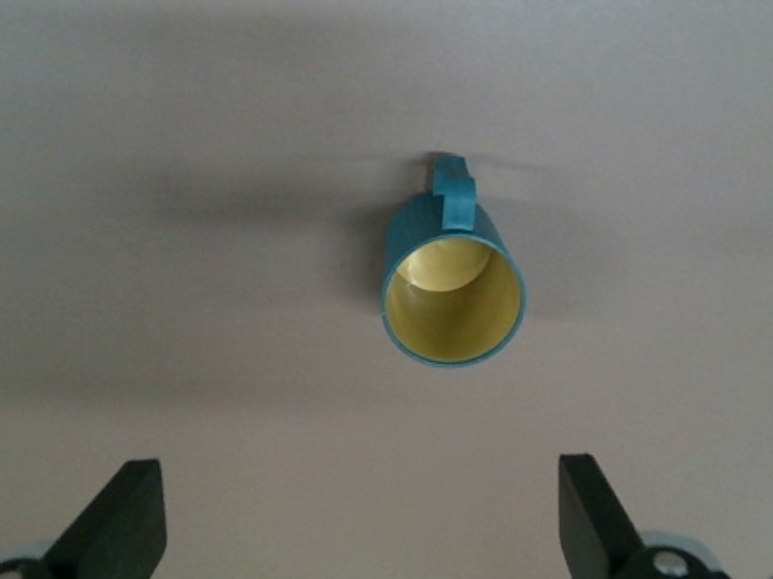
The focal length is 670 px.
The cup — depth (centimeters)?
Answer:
46.5 centimeters.
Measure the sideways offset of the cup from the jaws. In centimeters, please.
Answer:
Right by 4.4 centimeters.
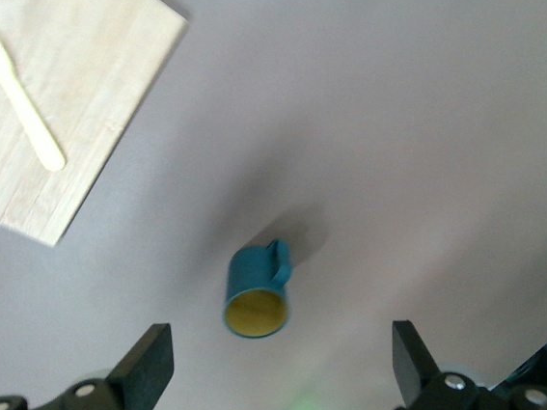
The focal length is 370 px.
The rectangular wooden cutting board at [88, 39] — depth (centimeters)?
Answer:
36.5 centimeters.
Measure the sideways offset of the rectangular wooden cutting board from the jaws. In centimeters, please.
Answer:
Left by 20.4 centimeters.
